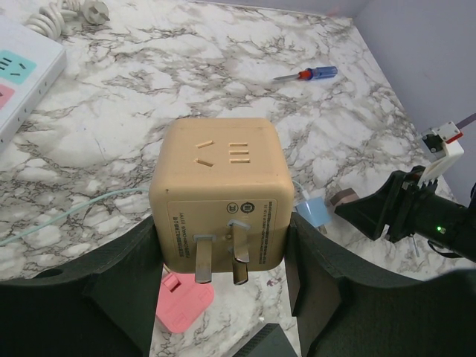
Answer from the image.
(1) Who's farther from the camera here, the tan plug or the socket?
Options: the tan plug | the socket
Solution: the socket
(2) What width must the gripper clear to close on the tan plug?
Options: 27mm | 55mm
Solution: 55mm
